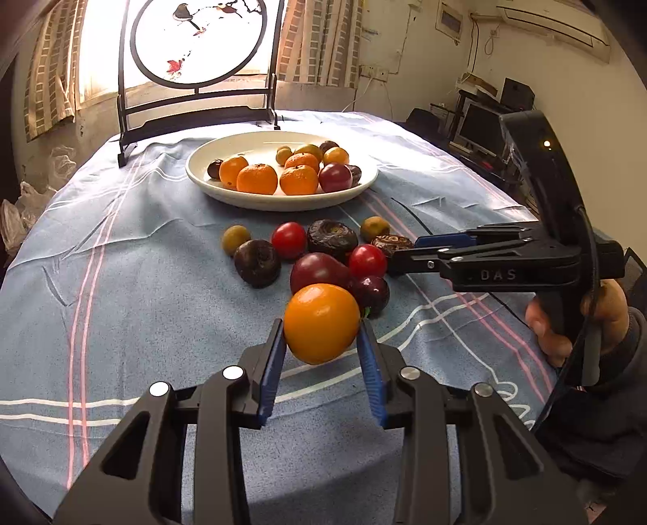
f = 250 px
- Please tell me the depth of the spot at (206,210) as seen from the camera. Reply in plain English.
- 248 mm from the camera.
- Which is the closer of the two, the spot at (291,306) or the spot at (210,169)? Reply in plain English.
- The spot at (291,306) is closest.
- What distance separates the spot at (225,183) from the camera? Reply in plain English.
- 264 mm from the camera.
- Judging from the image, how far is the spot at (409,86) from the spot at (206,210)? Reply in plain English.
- Around 1600 mm, point to point.
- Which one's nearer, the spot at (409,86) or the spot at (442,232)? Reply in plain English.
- It looks like the spot at (442,232) is nearer.
